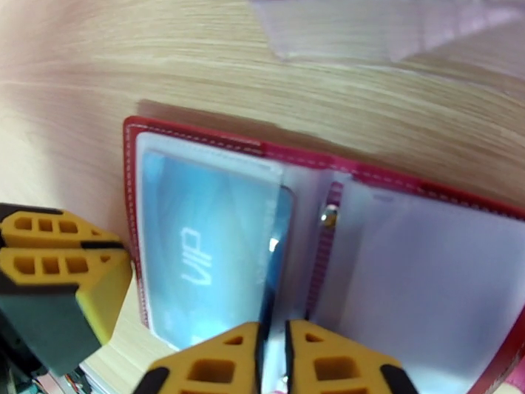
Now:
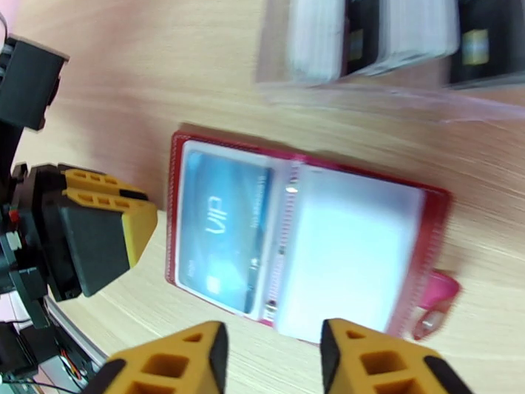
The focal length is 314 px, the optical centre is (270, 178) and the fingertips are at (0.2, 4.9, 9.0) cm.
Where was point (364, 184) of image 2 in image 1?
[465, 220]
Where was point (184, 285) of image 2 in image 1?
[162, 338]
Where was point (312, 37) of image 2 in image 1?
out of view
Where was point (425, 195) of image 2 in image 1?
out of view
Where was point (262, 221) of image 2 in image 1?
[273, 275]
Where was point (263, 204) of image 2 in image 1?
[273, 250]
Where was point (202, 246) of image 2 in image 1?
[180, 297]
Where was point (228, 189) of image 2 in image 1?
[210, 217]
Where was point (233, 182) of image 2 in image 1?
[219, 207]
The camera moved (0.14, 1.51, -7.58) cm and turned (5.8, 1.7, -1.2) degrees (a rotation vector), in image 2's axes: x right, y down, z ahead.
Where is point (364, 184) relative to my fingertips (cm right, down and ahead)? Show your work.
In image 1: (465, 220)
Lens distortion: too large to triangulate
Depth by eye: about 13.9 cm
Right of the camera = (x - centre x) * depth / focal length = (364 - 270) * 13.9 / 314 = 4.2 cm
Down from the camera = (y - centre y) * depth / focal length = (184 - 178) * 13.9 / 314 = 0.3 cm
From the fingertips = (right, down, depth) - fingertips = (4.2, 0.3, 13.9) - (0.2, 4.9, 9.0) = (4.0, -4.6, 4.9) cm
Would the fingertips close on that exact spot? no
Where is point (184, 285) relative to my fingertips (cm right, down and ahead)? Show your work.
In image 1: (162, 338)
Lens distortion: too large to triangulate
Depth by eye: about 18.9 cm
Right of the camera: about -5.6 cm
Down from the camera: about 7.0 cm
From the fingertips = (right, down, depth) - fingertips = (-5.6, 7.0, 18.9) - (0.2, 4.9, 9.0) = (-5.8, 2.1, 9.9) cm
Would the fingertips close on that exact spot? no
